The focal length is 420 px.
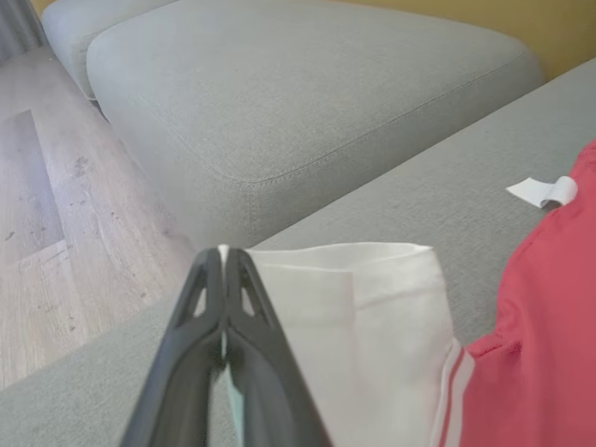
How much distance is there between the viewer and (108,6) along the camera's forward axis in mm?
1425

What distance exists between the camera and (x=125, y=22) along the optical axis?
1.177 meters

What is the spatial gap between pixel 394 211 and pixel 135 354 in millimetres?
245

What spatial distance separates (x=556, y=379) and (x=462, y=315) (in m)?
0.068

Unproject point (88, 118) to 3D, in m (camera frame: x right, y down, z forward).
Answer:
(-0.843, -0.428, 1.583)

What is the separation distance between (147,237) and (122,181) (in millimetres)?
307

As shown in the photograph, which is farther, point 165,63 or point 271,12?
point 271,12

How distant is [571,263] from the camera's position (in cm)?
27.6

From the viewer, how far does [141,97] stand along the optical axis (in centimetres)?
78.3

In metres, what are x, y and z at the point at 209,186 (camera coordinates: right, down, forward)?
(-0.119, -0.050, 0.556)

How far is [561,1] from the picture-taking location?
0.680m

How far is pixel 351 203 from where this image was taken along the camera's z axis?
41.6 cm

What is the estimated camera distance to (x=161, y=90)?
29.52 inches

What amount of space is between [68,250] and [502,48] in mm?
982

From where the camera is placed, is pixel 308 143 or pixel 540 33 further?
pixel 540 33

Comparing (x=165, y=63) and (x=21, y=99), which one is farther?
(x=21, y=99)

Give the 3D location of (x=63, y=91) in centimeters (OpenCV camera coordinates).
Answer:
(-115.1, -65.8, 190.1)

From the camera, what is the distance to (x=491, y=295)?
0.289 meters

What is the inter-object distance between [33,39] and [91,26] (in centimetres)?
193.1

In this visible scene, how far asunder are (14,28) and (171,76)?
2.748 meters

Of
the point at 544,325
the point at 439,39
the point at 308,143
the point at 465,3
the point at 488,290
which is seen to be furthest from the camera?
the point at 465,3

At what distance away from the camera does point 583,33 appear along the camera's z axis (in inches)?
27.18

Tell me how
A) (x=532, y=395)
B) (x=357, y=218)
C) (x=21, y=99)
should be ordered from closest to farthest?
(x=532, y=395) < (x=357, y=218) < (x=21, y=99)
